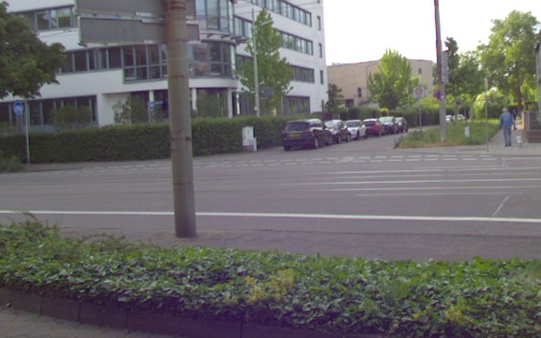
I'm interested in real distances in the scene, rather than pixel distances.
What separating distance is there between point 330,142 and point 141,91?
1359cm

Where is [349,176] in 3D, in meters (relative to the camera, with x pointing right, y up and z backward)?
(2.41, -0.21, -18.93)

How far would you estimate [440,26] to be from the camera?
96.4ft

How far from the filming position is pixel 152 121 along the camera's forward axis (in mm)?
38743

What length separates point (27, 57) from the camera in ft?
108

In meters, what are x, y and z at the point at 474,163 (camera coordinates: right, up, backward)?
(7.05, 0.19, -21.24)

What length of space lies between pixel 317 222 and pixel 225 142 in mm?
22636

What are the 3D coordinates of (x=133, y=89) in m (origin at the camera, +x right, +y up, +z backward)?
(-9.11, 5.19, -42.22)

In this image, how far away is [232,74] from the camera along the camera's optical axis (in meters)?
43.3

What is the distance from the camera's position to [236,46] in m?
45.4

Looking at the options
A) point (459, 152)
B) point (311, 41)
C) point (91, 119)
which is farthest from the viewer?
point (311, 41)

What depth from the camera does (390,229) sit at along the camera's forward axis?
32.8 feet

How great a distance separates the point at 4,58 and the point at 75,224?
22.5 metres

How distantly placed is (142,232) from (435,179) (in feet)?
27.8

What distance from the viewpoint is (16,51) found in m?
32.7

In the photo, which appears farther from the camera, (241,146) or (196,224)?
(241,146)

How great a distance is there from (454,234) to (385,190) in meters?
5.29

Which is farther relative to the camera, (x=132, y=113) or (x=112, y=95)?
(x=112, y=95)

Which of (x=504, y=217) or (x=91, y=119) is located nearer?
(x=504, y=217)

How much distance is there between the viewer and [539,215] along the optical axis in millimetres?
10108

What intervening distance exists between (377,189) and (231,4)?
31.8 m

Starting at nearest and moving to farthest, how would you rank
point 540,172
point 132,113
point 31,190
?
point 540,172, point 31,190, point 132,113

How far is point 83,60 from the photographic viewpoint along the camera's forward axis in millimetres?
47686
